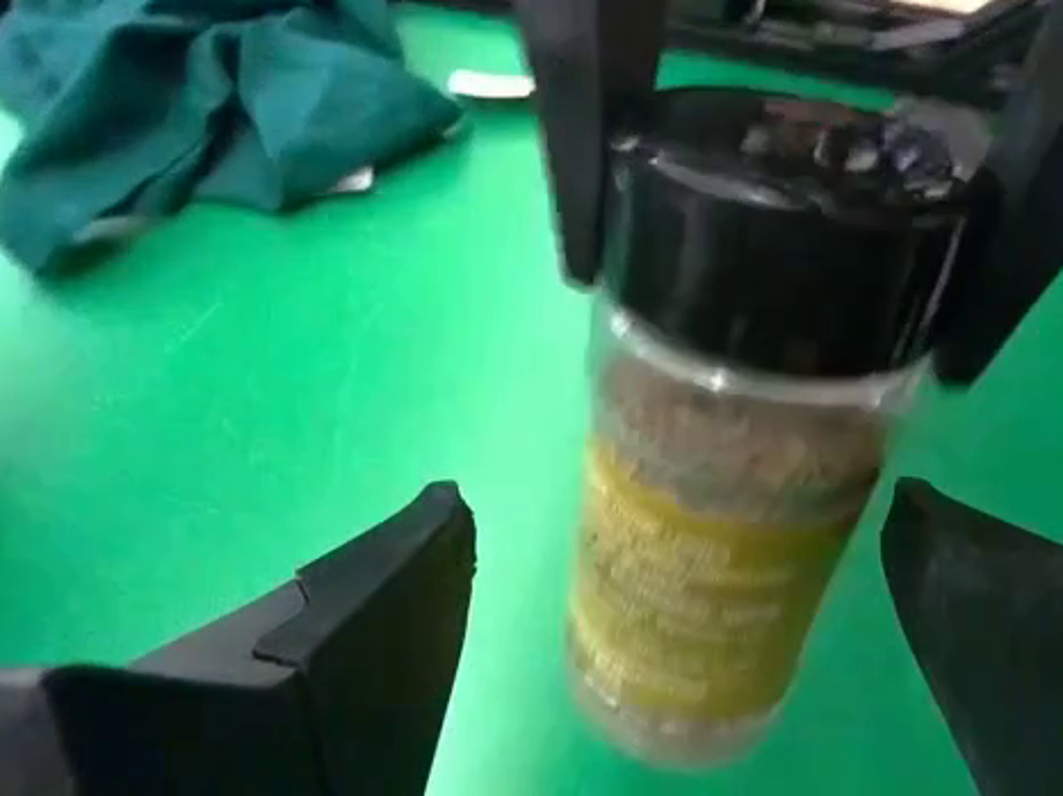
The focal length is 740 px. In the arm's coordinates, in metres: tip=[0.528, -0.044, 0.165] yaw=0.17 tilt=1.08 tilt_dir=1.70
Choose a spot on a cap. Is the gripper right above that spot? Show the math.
Cap: pixel (785, 229)
Spot straight below the gripper: (677, 521)
Offset right in the picture ~ 0.003 m
Offset up in the picture ~ 0.000 m
Picture right, in the arm's axes = (cos(yaw), sin(yaw)) = (cos(0.17), sin(0.17)) = (0.986, 0.169)
Picture up, in the arm's axes = (-sin(yaw), cos(yaw)) = (-0.169, 0.986)
Move = offset right * picture right + offset up * picture up = 0.003 * (0.986, 0.169) + 0.000 * (-0.169, 0.986) = (0.003, 0.001) m
Target = tip + move = (0.528, -0.044) + (0.003, 0.001) = (0.531, -0.043) m
Length of the move = sqrt(0.003**2 + 0.001**2) = 0.003 m
Lined up (within 0.02 m)? 0.003 < 0.02, so yes
